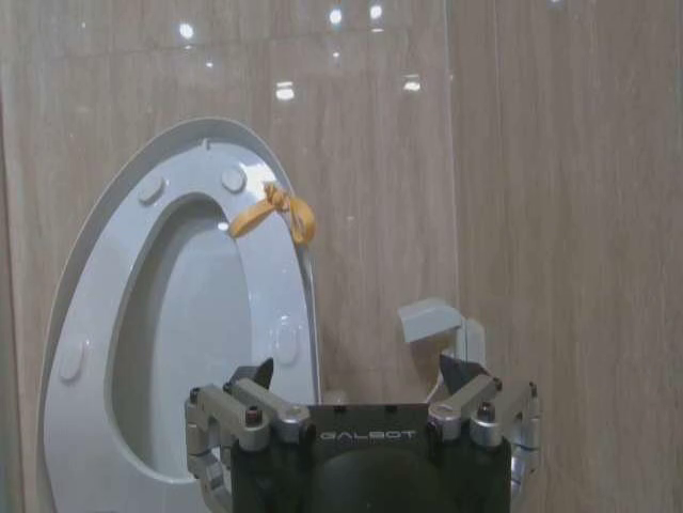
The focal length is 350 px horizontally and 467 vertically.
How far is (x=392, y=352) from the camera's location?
79.7cm

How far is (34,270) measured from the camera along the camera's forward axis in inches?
31.80

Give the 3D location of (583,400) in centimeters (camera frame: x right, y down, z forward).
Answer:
(26.9, 11.8, 38.6)

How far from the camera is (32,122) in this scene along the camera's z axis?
0.81m

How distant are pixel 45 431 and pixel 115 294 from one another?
147 mm

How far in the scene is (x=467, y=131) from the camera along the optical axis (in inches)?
27.29

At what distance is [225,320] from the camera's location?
1.666 ft

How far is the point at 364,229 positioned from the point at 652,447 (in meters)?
0.57

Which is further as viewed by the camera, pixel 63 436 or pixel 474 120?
pixel 474 120

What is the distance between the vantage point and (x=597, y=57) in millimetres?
350

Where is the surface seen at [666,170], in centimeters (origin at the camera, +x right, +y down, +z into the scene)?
(26.2, -5.4, 28.0)

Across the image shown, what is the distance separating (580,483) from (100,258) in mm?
647

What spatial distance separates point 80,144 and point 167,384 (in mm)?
567

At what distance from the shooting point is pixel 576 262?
389mm

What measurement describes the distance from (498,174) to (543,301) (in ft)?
0.61

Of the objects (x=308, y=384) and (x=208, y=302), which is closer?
(x=308, y=384)

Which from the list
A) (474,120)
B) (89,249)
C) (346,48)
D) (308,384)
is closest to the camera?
(308,384)

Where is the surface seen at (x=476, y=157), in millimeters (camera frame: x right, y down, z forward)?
(251, -145, 655)

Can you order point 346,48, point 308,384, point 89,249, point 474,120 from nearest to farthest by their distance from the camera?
point 308,384 → point 89,249 → point 474,120 → point 346,48

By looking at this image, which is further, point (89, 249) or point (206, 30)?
point (206, 30)

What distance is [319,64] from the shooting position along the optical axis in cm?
78.7

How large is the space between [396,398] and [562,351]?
1.416 ft

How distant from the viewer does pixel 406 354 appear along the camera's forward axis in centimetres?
79.6
